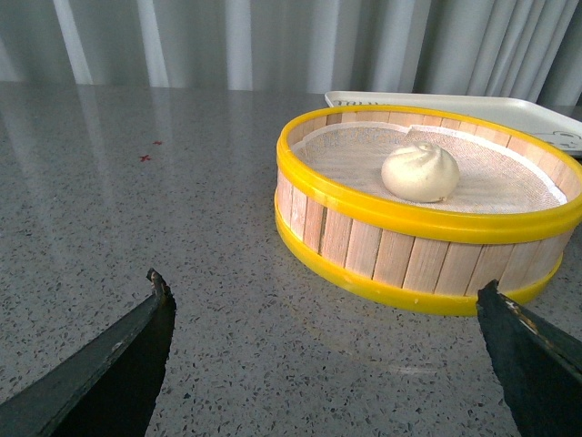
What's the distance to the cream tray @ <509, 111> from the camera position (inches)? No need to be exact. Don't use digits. twenty-six inches
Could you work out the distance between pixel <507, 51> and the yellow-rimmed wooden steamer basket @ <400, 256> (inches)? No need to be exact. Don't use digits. twenty-six inches
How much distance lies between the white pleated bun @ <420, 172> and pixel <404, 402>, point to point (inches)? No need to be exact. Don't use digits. six inches
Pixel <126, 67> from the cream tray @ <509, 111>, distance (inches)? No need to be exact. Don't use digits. twenty-eight inches
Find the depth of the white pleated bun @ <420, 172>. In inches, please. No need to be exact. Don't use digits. ten inches
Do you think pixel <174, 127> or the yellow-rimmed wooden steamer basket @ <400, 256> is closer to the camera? the yellow-rimmed wooden steamer basket @ <400, 256>
